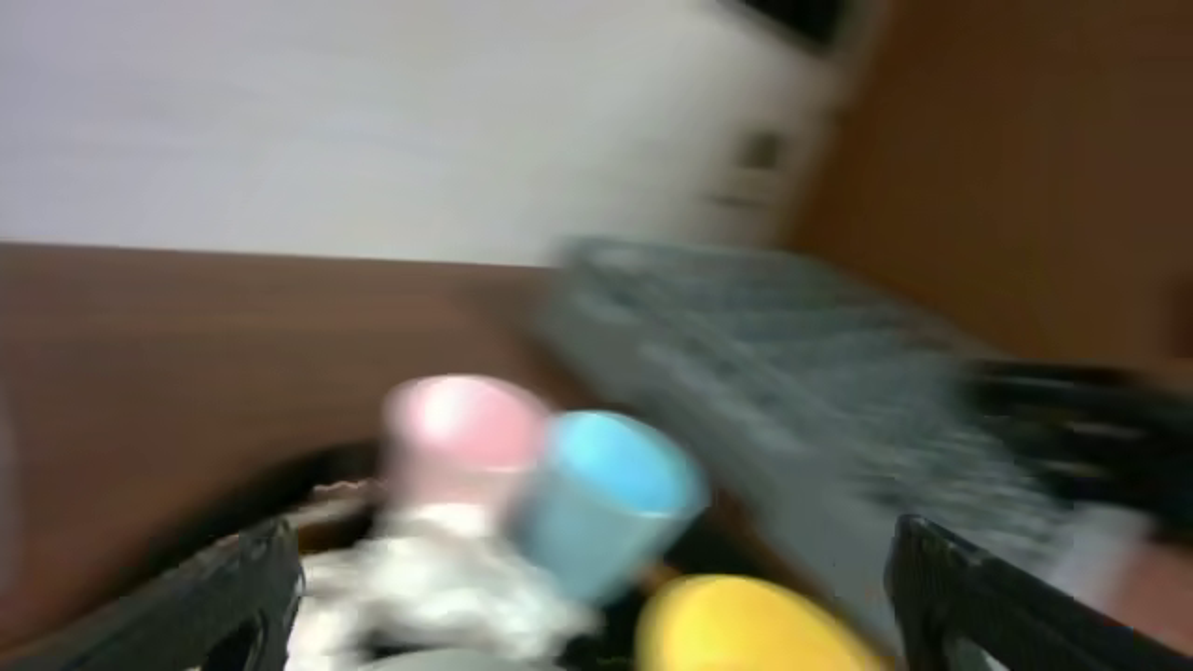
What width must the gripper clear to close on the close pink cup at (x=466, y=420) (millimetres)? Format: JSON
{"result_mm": 72}
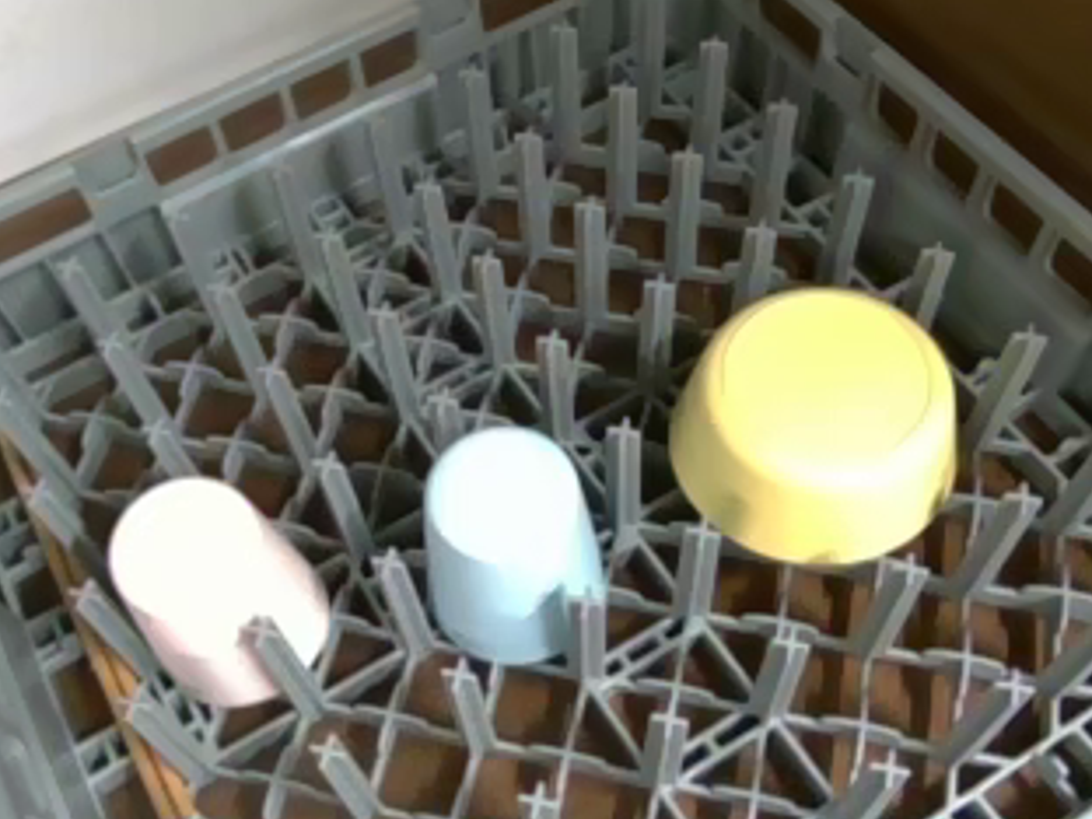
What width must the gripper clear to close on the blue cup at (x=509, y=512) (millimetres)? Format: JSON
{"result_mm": 64}
